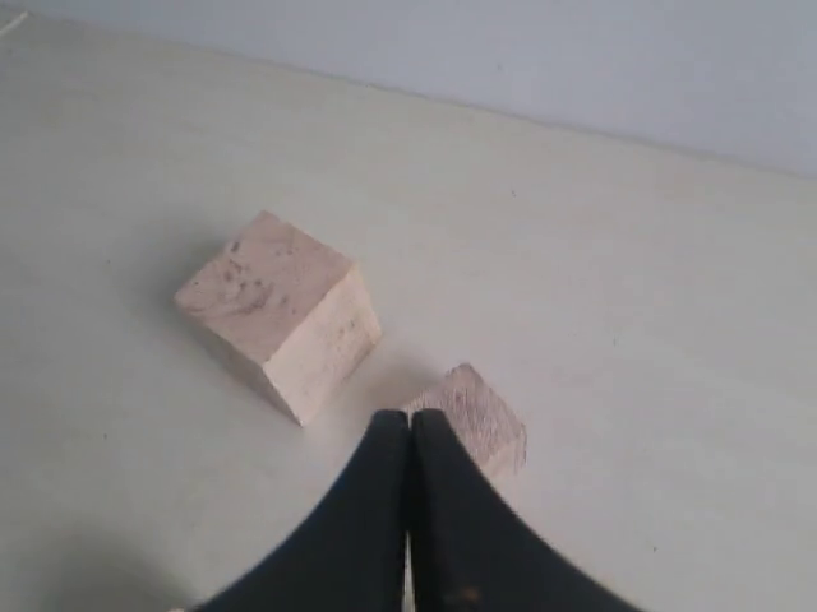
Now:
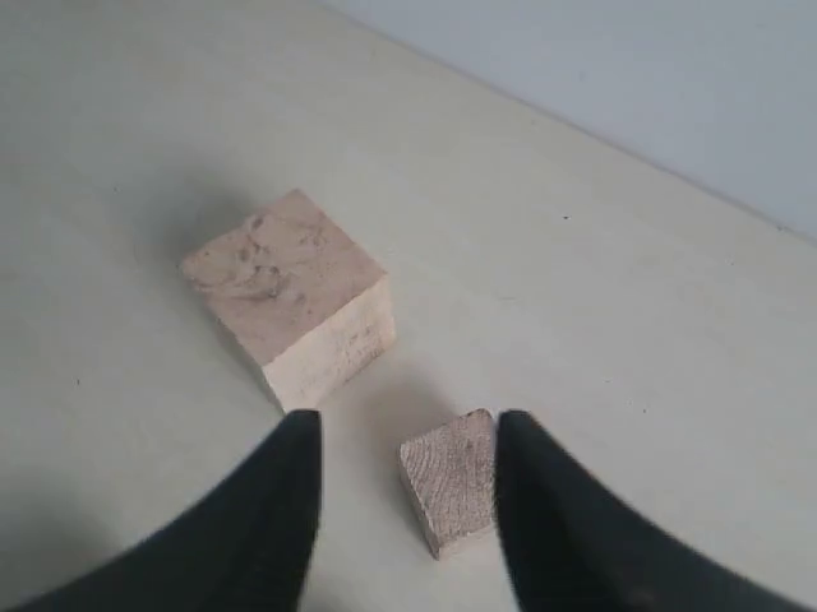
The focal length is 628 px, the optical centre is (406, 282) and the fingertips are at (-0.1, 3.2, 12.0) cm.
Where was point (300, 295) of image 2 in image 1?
[283, 298]
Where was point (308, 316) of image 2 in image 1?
[293, 315]
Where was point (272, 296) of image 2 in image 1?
[259, 306]
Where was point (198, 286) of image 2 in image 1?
[192, 311]
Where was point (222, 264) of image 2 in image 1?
[211, 288]
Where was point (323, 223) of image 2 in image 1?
[293, 234]
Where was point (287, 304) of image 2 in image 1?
[273, 308]
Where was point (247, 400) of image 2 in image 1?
[258, 415]
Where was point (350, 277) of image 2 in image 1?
[323, 273]
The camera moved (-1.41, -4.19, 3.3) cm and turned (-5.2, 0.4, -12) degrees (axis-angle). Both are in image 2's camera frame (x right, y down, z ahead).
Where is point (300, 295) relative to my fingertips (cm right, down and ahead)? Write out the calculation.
In image 1: (283, 298)
Lens distortion: small
Corrected for the turn = (283, 298) rotated by (5.2, -0.4, 12) degrees = (283, 215)
Parallax in y = 215 - 295 = -80 px
Pixels from centre = 215 - 282 = -67 px
Depth = (focal length × move down - pixels from centre × move ahead) / parallax = (628 × (-4.19) - (-67) × 3.3) / (-80) = (-2631.32 - (-221.1)) / (-80) = -2410.22 / (-80) = 30.1 cm
Right of the camera = (x - centre x) × depth / focal length = (300 - 406) × 30.1 / 628 = -5.1 cm
Down from the camera = (y - centre y) × depth / focal length = (295 - 282) × 30.1 / 628 = 0.6 cm
Offset = (right, down, depth) - fingertips = (-5.1, 0.6, 30.1) - (-0.1, 3.2, 12.0) = (-5.0, -2.6, 18.1) cm
Would closing now pinch that exact spot? no
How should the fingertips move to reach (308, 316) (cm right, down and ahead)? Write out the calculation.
In image 1: (293, 315)
Lens distortion: small
Corrected for the turn = (293, 315) rotated by (5.2, -0.4, 12) degrees = (290, 234)
Parallax in y = 234 - 316 = -82 px
Pixels from centre = 234 - 282 = -48 px
Depth = (focal length × move down - pixels from centre × move ahead) / parallax = (628 × (-4.19) - (-48) × 3.3) / (-82) = (-2631.32 - (-158.4)) / (-82) = -2472.92 / (-82) = 30.2 cm
Right of the camera = (x - centre x) × depth / focal length = (308 - 406) × 30.2 / 628 = -4.7 cm
Down from the camera = (y - centre y) × depth / focal length = (316 - 282) × 30.2 / 628 = 1.6 cm
Offset = (right, down, depth) - fingertips = (-4.7, 1.6, 30.2) - (-0.1, 3.2, 12.0) = (-4.6, -1.6, 18.2) cm
Would closing now pinch that exact spot? no
